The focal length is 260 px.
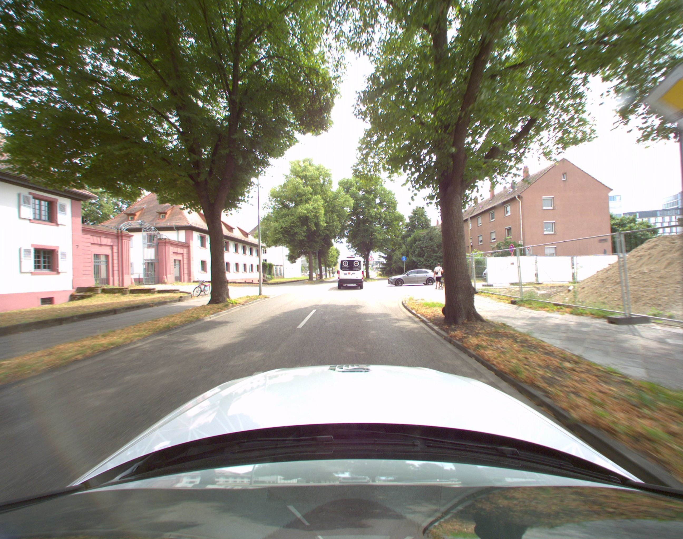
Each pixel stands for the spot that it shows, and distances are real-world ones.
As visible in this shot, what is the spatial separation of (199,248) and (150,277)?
19.7ft

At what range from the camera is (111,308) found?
392 inches

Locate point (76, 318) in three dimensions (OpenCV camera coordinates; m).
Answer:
(-8.91, 1.63, 8.43)

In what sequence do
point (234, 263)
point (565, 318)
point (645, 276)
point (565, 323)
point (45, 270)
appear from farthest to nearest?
point (234, 263) > point (45, 270) > point (645, 276) > point (565, 318) > point (565, 323)

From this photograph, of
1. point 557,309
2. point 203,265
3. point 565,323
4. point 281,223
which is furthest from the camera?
point 203,265

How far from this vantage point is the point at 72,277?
16534 mm

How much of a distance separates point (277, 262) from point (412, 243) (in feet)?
141

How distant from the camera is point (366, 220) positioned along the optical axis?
43.3 metres

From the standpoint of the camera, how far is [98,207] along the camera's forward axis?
117 ft

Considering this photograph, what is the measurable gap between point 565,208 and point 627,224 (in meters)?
29.5

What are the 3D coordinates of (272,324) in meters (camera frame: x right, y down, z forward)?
(-2.12, 1.61, 7.36)

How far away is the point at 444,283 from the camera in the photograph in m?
6.35

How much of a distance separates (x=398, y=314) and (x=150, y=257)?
31.5m

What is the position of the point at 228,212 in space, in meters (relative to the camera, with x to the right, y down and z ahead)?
(-5.52, -2.55, 11.99)

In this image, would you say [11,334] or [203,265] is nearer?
[11,334]

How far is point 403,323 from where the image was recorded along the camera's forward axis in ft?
23.8

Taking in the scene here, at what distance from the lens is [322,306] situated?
10619 millimetres

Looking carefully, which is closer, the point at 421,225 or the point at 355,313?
the point at 355,313

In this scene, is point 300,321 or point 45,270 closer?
point 300,321

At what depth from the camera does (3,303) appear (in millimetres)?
13155

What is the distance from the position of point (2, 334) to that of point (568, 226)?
40018 mm

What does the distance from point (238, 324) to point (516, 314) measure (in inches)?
318

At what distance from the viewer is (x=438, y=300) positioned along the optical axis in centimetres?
1095
